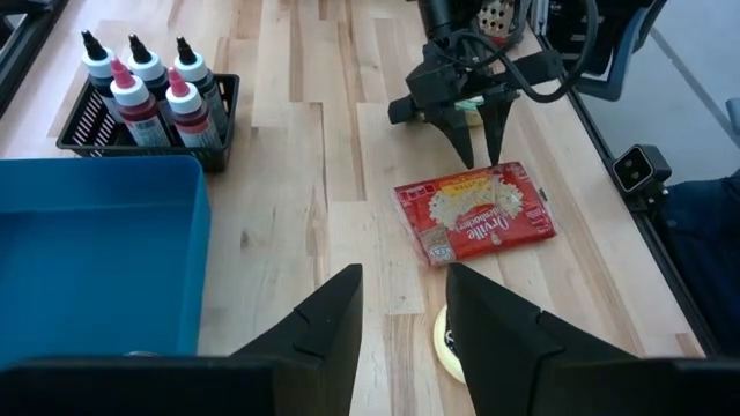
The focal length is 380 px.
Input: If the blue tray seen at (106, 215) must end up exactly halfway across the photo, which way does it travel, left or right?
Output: right
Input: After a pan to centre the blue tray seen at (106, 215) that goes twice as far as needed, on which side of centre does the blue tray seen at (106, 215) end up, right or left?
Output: right
